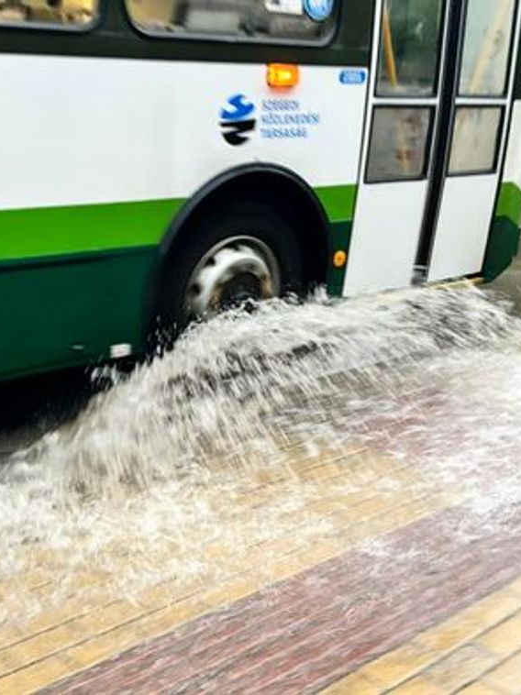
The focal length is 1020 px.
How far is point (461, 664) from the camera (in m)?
3.092
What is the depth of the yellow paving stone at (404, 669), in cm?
309.8
